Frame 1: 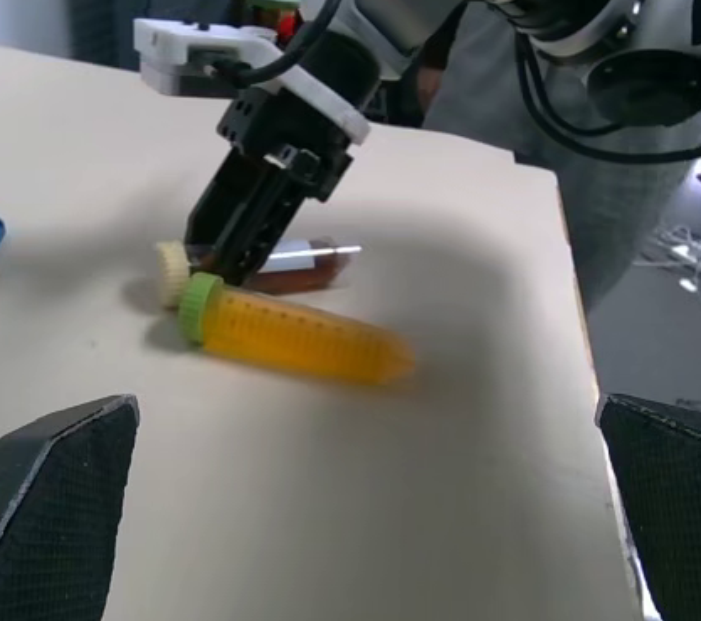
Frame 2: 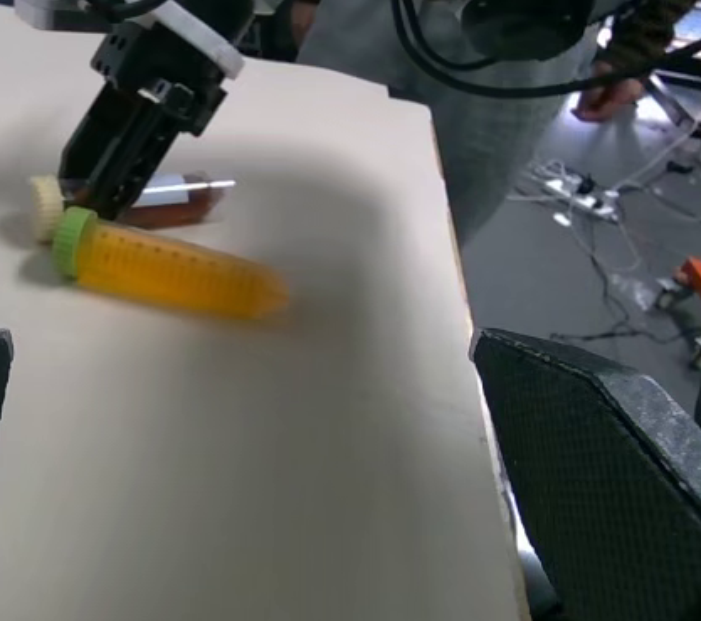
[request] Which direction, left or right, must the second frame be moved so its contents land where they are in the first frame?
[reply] right
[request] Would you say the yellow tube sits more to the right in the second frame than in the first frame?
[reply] no
